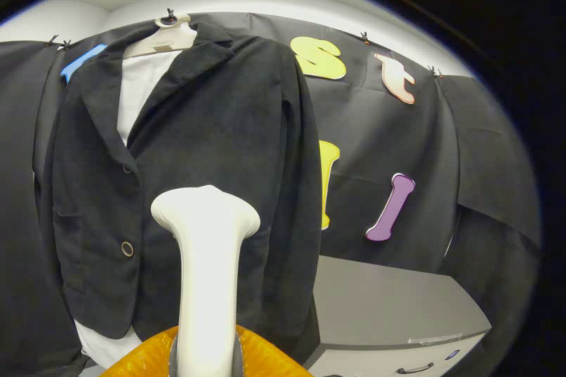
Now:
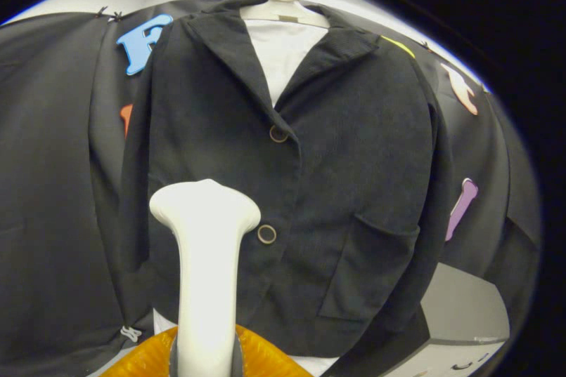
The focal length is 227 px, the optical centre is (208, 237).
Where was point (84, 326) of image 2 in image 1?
[45, 346]
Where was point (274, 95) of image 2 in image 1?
[125, 134]
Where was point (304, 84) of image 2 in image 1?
[146, 118]
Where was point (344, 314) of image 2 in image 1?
hidden
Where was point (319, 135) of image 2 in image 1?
[156, 162]
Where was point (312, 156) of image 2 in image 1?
[151, 181]
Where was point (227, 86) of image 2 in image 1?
[93, 132]
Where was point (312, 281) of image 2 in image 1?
[169, 287]
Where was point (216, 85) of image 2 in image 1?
[87, 132]
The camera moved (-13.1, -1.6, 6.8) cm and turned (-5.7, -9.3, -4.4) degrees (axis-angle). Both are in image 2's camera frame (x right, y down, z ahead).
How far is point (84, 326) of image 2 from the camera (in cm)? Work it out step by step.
In image 1: (45, 346)
Lens distortion: too large to triangulate
Estimated depth: about 99.6 cm
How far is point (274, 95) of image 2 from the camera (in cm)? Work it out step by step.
In image 1: (125, 134)
Lens distortion: too large to triangulate
Estimated depth: about 20.2 cm
